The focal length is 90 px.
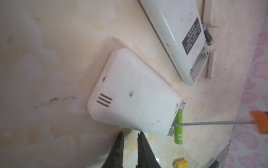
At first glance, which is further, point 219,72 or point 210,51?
point 219,72

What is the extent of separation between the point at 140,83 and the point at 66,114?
0.059m

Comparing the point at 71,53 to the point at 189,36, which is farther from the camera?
the point at 189,36

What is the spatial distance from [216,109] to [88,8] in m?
0.352

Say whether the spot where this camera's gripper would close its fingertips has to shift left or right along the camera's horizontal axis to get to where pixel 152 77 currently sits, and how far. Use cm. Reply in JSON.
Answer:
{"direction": "right", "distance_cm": 2.0}

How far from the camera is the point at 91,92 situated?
0.244 ft

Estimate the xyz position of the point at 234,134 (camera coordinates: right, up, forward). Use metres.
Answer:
(0.537, -0.241, 0.481)

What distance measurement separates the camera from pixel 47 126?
0.063 m

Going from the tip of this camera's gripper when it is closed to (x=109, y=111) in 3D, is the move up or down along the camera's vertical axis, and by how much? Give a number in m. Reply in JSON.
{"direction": "up", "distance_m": 0.032}

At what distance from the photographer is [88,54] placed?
0.068 m

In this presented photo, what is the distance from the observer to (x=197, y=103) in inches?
7.25

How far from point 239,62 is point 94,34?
44.3cm

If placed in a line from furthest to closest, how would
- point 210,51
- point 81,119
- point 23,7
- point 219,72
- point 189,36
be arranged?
point 219,72 > point 210,51 > point 189,36 > point 81,119 > point 23,7

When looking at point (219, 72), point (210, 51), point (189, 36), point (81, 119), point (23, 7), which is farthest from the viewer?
point (219, 72)

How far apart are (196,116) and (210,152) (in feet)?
0.732

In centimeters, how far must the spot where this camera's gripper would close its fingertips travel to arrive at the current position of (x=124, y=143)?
1.3

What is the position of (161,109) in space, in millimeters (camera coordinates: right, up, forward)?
(31, -24, 95)

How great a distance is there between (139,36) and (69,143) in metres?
0.102

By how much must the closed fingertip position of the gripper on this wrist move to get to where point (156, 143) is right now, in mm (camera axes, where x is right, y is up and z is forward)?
(37, -27, 39)

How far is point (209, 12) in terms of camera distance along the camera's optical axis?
128 millimetres

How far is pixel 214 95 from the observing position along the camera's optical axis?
0.227 meters

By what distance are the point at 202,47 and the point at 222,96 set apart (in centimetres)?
23.0

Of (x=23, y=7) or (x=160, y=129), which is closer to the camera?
(x=23, y=7)

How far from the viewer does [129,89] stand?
72 millimetres

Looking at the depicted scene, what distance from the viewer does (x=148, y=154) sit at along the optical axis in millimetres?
65

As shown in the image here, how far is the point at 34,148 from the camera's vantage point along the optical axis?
0.061 m

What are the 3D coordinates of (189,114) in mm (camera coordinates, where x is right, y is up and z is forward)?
(108, -52, 172)
